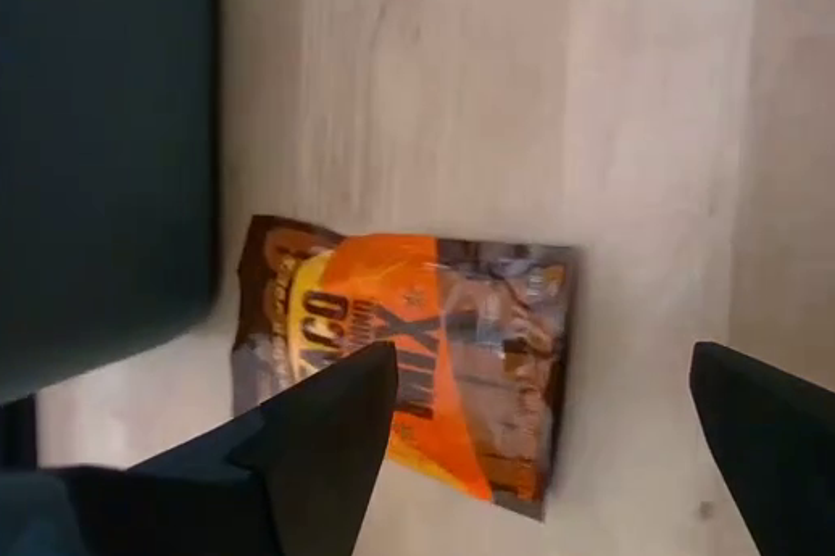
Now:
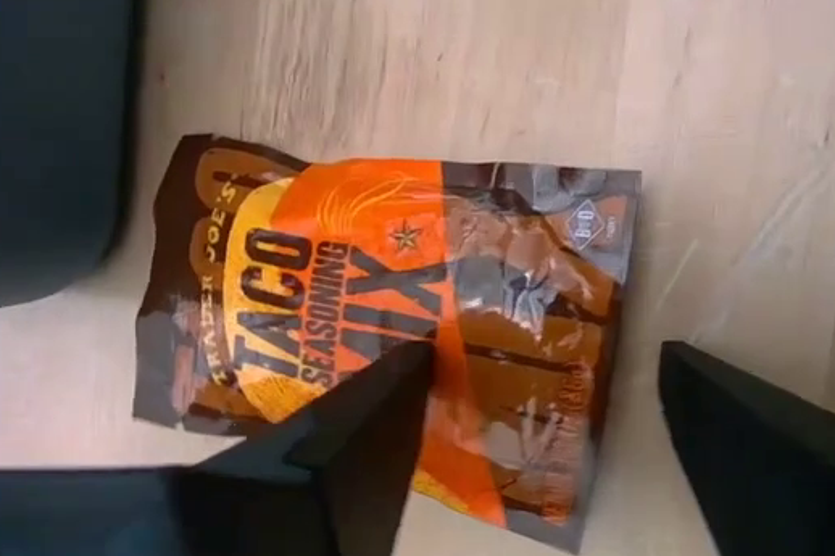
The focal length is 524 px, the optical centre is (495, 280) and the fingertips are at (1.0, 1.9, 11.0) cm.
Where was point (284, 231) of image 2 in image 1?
[329, 291]
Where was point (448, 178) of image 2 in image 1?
[441, 251]
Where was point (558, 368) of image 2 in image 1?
[518, 389]
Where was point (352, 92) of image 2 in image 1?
[371, 182]
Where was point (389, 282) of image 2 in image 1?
[402, 330]
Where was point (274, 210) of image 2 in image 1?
[321, 276]
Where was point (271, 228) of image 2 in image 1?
[320, 289]
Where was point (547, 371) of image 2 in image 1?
[511, 392]
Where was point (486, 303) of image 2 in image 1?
[467, 344]
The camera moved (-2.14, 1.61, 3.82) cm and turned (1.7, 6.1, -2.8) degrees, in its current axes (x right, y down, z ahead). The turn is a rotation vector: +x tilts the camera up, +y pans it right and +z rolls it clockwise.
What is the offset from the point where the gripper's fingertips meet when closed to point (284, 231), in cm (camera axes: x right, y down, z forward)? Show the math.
Match in image 1: (329, 291)
Lens distortion: small
Corrected for the turn = (329, 291) rotated by (-1.7, -6.1, 2.8) degrees = (264, 297)
Parallax in y = 297 - 231 = 66 px
Pixels from centre = 297 - 280 = 17 px
Depth = (focal length * move down - pixels from centre * move ahead) / parallax = (524 * 1.61 - 17 * 3.82) / 66 = (843.64 - 64.94) / 66 = 778.7 / 66 = 11.8 cm
Right of the camera = (x - centre x) * depth / focal length = (284 - 495) * 11.8 / 524 = -4.8 cm
Down from the camera = (y - centre y) * depth / focal length = (231 - 280) * 11.8 / 524 = -1.1 cm
Offset = (right, down, depth) - fingertips = (-4.8, -1.1, 11.8) - (1.0, 1.9, 11.0) = (-5.8, -3.0, 0.8) cm
Between the fingers? no
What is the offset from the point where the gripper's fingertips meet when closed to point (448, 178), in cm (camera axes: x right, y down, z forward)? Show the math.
Match in image 1: (441, 251)
Lens distortion: small
Corrected for the turn = (441, 251) rotated by (-1.7, -6.1, 2.8) degrees = (385, 262)
Parallax in y = 262 - 178 = 84 px
Pixels from centre = 262 - 280 = -18 px
Depth = (focal length * move down - pixels from centre * move ahead) / parallax = (524 * 1.61 - (-18) * 3.82) / 84 = (843.64 - (-68.76)) / 84 = 912.4 / 84 = 10.9 cm
Right of the camera = (x - centre x) * depth / focal length = (448 - 495) * 10.9 / 524 = -1.0 cm
Down from the camera = (y - centre y) * depth / focal length = (178 - 280) * 10.9 / 524 = -2.1 cm
Offset = (right, down, depth) - fingertips = (-1.0, -2.1, 10.9) - (1.0, 1.9, 11.0) = (-2.0, -4.0, -0.1) cm
Between the fingers? no
